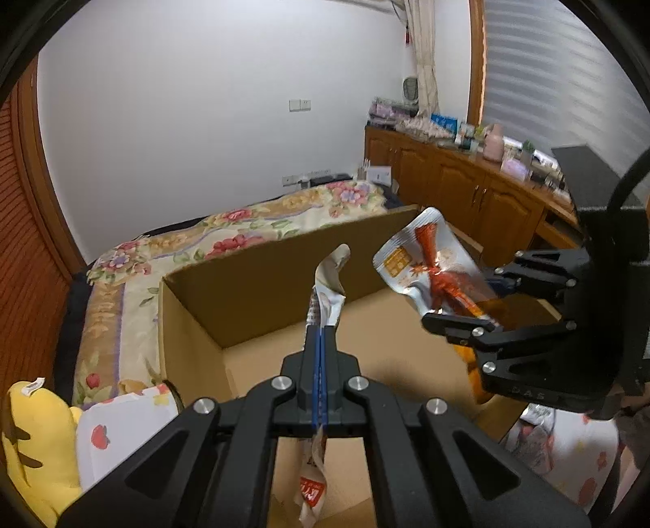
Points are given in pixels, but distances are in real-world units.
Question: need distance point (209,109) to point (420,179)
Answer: 5.1 feet.

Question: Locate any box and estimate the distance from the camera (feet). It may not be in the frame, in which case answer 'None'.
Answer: (260,293), 0.8 feet

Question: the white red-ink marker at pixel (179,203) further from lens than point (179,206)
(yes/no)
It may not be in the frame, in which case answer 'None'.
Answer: None

